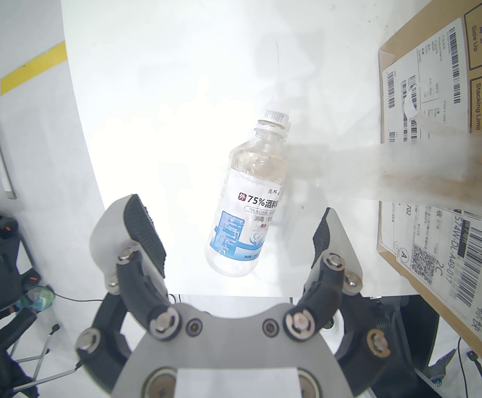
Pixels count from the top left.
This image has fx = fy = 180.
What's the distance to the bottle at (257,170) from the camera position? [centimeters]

16.5 cm

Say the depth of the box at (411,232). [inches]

6.3 in

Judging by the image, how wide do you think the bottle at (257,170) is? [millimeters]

56 mm

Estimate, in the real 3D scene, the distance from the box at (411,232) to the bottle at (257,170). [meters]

0.158 m

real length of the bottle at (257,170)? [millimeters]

172 mm

